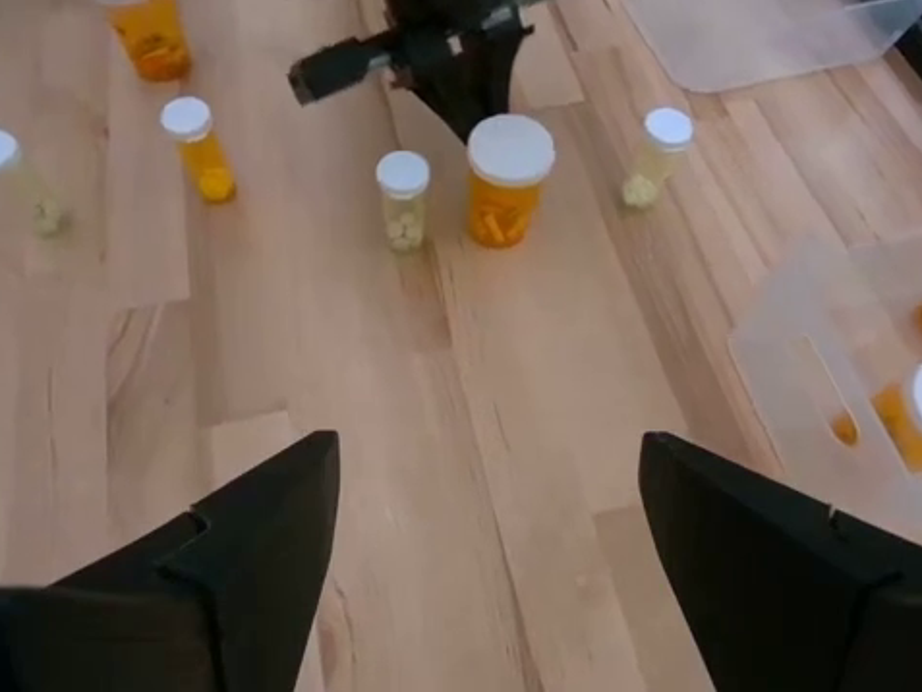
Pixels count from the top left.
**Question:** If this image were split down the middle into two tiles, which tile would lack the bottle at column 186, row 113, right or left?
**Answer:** right

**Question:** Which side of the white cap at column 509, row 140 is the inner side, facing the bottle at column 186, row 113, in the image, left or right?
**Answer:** left

